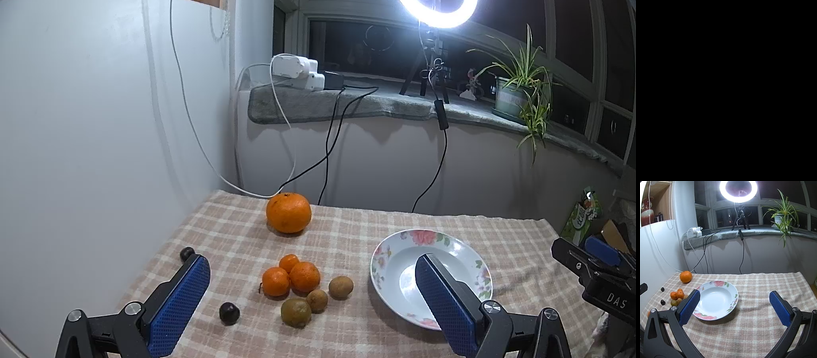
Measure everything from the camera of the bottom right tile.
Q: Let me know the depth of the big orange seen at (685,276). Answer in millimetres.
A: 402mm.
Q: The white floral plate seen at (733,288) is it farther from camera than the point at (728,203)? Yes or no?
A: No.
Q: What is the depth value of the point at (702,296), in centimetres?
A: 31cm.
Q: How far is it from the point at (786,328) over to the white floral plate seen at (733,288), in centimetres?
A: 23cm.
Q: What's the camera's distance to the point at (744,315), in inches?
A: 9in.
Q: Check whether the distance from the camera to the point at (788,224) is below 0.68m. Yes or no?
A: Yes.
